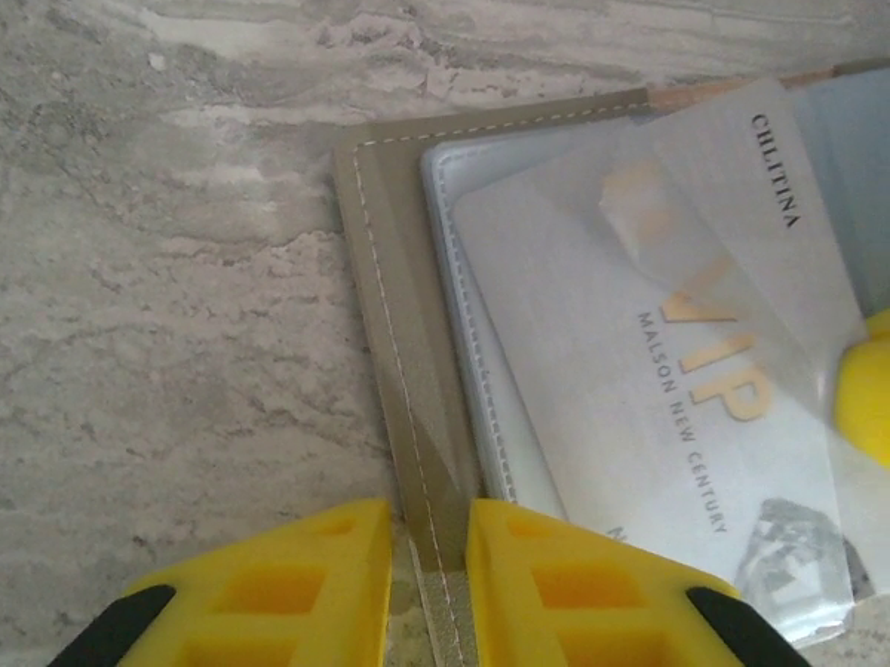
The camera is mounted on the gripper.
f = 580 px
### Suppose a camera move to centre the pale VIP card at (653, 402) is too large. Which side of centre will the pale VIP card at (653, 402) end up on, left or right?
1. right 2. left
2. left

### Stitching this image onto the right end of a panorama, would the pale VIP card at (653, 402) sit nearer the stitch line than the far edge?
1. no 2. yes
1. no

